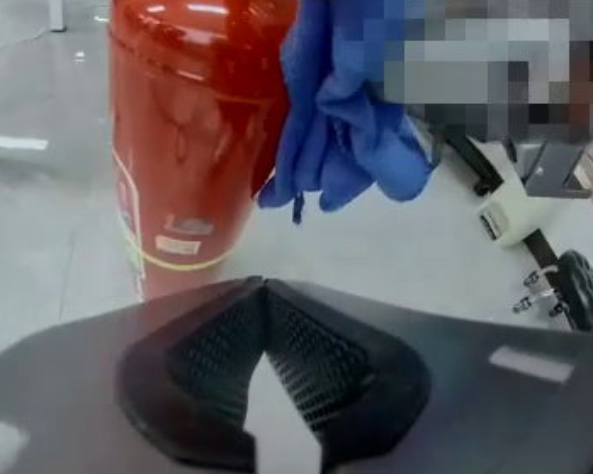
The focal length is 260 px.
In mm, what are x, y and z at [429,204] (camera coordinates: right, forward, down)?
(451, 847, -90)

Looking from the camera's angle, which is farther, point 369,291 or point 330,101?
point 369,291

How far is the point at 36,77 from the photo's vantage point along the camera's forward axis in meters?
0.40

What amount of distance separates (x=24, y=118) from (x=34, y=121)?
0.112ft

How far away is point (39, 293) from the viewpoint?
0.945ft

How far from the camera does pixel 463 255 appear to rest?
77.8cm

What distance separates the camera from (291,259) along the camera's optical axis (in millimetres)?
523

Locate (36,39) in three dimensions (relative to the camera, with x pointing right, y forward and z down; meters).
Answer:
(-0.919, 0.440, -0.622)

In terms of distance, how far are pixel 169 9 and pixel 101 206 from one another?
0.44 m

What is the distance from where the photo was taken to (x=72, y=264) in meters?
0.33

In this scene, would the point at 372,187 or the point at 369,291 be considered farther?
the point at 372,187

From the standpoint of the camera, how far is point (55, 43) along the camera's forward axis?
478 mm

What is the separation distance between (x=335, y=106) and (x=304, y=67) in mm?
23

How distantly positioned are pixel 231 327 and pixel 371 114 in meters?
0.11

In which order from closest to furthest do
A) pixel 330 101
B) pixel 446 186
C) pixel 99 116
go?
pixel 330 101, pixel 99 116, pixel 446 186

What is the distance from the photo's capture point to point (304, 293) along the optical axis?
0.345ft

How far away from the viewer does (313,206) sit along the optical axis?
0.62 metres

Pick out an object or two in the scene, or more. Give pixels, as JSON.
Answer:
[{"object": "fire extinguisher", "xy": [196, 135]}]
